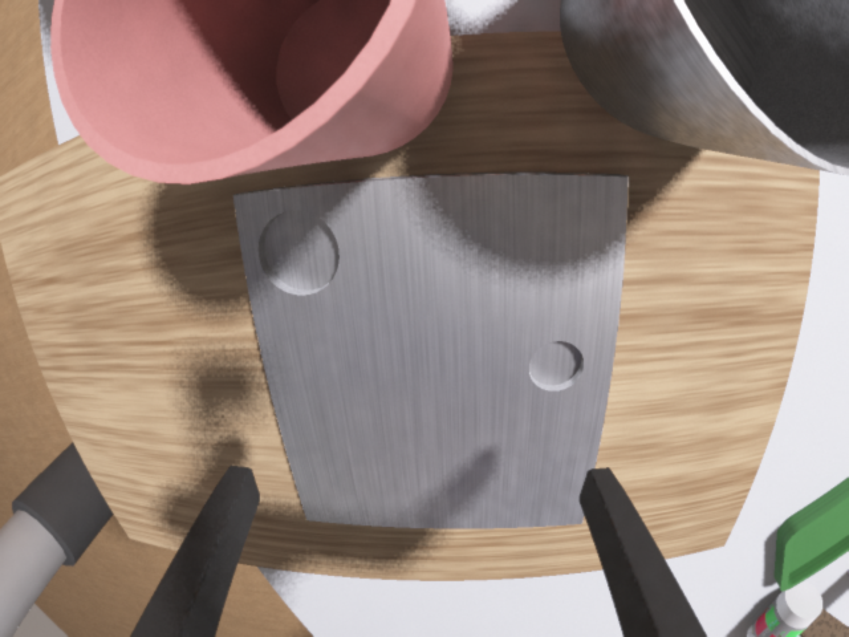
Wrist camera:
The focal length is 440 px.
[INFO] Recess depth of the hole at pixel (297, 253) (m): 0.006
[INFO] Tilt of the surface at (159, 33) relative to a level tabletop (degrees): 90
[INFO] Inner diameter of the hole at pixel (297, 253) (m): 0.034
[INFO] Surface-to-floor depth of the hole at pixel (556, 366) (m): 0.005
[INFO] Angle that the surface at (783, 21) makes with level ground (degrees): 85
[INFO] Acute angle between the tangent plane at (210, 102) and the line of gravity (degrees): 0
